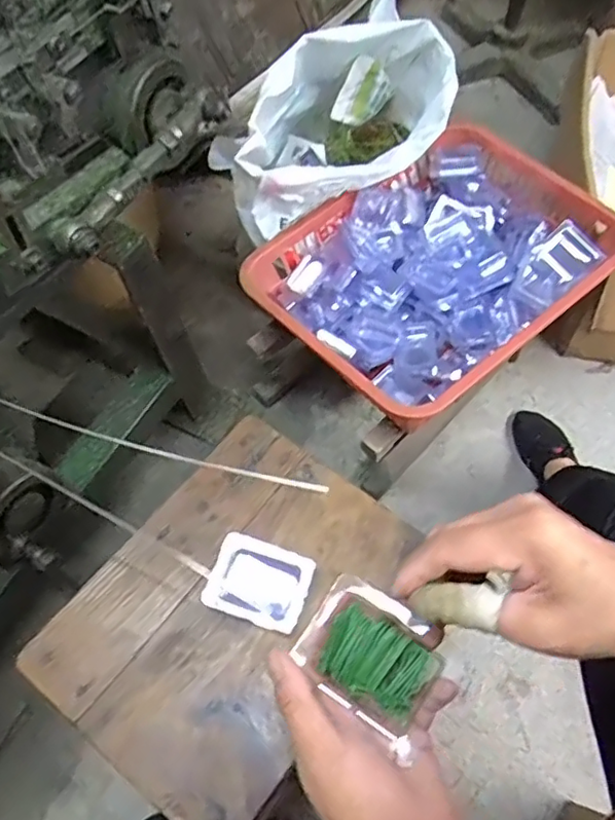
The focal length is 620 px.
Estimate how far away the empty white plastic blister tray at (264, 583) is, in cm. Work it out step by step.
Edge pixels: (213, 565), (305, 601)
True size ≈ 8.9 cm
Size in the image = √((305 − 213)² + (601 − 565)²) = 99 px
Depth = focal length × true size / size in the image = 620 × 8.9 / 99 = 55.7 cm
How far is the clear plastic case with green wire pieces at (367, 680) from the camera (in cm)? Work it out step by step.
Edge pixels: (309, 621), (425, 699)
True size ≈ 7.8 cm
Size in the image = √((425 − 309)² + (699 − 621)²) = 140 px
Depth = focal length × true size / size in the image = 620 × 7.8 / 140 = 34.5 cm
